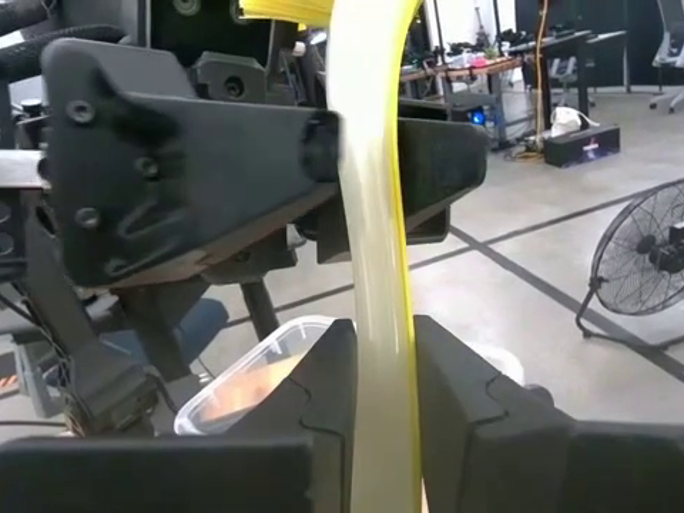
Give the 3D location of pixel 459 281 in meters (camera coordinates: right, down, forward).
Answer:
(0.637, 0.136, 2.517)

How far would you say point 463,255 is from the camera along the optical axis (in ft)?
9.109

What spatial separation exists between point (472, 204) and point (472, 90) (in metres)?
2.375

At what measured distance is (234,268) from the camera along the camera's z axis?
6.34 inches

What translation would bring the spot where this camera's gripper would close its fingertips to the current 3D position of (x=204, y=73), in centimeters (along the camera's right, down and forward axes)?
(-5.3, -7.8, 3.8)

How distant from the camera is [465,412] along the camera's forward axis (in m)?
0.064

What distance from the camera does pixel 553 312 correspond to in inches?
80.81

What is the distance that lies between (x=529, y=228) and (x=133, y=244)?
302.9 cm

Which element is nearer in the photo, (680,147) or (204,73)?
(204,73)

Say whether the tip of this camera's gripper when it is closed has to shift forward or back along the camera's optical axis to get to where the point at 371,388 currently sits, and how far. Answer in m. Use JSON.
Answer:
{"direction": "back", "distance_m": 0.020}

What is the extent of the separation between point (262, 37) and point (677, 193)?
6.051 feet

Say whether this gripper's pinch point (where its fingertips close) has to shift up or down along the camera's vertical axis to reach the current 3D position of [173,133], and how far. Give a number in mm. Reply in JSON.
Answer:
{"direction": "up", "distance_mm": 45}

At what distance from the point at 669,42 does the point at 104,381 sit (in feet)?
18.330

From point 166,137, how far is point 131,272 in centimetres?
3.4

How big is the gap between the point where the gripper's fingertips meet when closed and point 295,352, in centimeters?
39.9

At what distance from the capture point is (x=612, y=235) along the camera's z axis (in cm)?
162.8

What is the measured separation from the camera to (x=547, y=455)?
0.045 metres

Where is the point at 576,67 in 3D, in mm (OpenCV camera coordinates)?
(2016, -1624, 3985)

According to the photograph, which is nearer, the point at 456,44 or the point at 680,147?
the point at 680,147

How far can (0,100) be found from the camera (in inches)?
4.74

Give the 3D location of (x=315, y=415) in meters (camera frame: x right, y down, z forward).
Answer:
(-0.004, 0.021, 0.061)

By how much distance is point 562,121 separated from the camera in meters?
3.917

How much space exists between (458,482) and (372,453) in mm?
24

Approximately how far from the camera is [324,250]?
145 millimetres

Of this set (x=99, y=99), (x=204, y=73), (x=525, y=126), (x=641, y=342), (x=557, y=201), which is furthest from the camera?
(x=525, y=126)

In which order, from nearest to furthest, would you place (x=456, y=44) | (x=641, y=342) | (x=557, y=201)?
(x=641, y=342) → (x=557, y=201) → (x=456, y=44)
